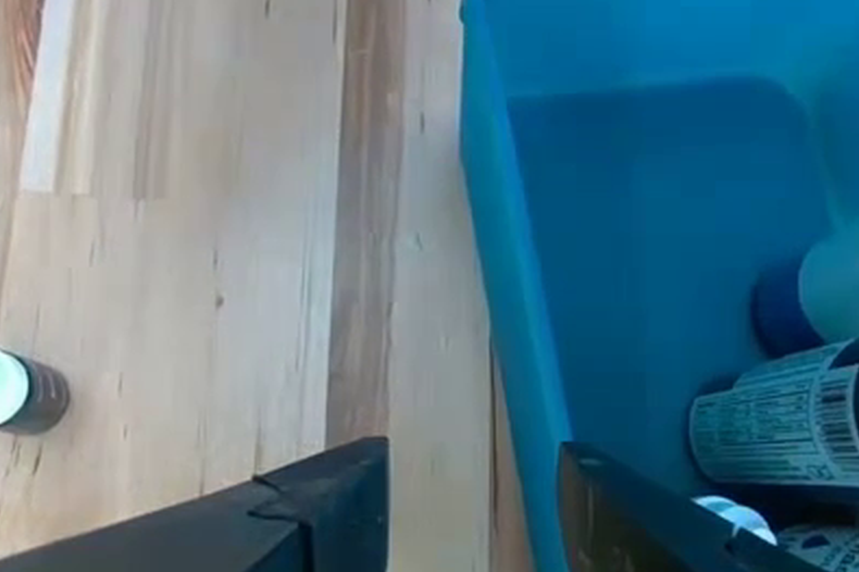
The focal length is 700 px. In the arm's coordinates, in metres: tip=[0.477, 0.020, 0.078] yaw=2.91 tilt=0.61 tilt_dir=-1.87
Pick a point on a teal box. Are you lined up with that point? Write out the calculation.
Teal box: pixel (688, 281)
Going straight down, the gripper lands at: (439, 494)
Error right in the image ≈ 0.074 m
Error up in the image ≈ 0.062 m
Image right, in the arm's axes = (cos(yaw), sin(yaw)) = (cos(2.91), sin(2.91)) = (-0.973, 0.230)
Image up, in the arm's axes = (-sin(yaw), cos(yaw)) = (-0.230, -0.973)
Move = error right · image right + error up · image up = 0.074 · (-0.973, 0.230) + 0.062 · (-0.230, -0.973) = (-0.086, -0.043) m
Goal = tip + move = (0.477, 0.020) + (-0.086, -0.043) = (0.391, -0.023) m
Length of the move = √((-0.086)² + (-0.043)²) = 0.096 m
Lined up (within 0.02 m)? 0.096 ≥ 0.02, so no
